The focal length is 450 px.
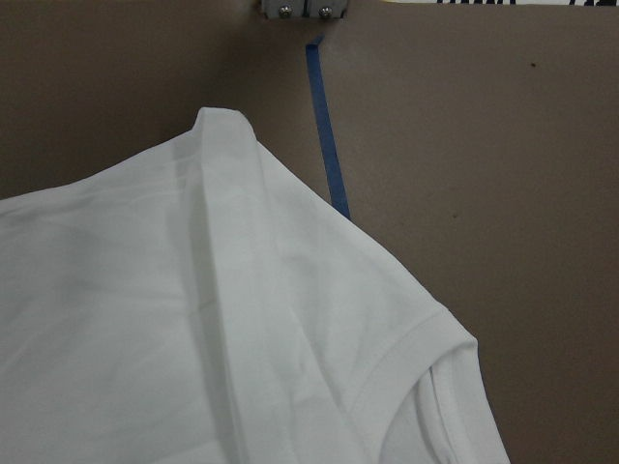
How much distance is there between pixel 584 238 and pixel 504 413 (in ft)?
0.441

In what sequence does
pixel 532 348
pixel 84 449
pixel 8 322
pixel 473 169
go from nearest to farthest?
pixel 84 449, pixel 8 322, pixel 532 348, pixel 473 169

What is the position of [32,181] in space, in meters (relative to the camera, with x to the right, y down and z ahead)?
(-0.166, -0.029, 0.267)

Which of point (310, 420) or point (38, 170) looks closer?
point (310, 420)

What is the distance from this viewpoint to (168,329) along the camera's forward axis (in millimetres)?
231

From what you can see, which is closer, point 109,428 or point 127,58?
point 109,428

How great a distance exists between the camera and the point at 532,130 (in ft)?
1.100

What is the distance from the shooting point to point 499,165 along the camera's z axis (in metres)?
0.315

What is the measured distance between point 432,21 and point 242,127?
20.5cm

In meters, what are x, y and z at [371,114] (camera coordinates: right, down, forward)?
(0.044, -0.084, 0.324)

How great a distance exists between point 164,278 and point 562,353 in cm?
22.6

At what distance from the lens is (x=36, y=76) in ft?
1.001

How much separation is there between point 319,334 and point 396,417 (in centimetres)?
5.5

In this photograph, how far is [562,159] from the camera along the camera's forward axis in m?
0.325

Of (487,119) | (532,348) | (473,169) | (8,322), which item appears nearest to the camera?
(8,322)

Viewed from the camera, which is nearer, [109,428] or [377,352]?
[109,428]

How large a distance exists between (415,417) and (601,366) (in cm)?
11.6

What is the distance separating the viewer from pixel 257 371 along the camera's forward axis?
224 millimetres

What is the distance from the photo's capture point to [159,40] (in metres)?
0.335

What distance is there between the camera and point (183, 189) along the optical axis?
274 millimetres

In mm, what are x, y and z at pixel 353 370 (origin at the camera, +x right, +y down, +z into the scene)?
(22, 72, 230)

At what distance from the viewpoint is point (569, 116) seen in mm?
348

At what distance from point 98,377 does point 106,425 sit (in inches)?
0.92
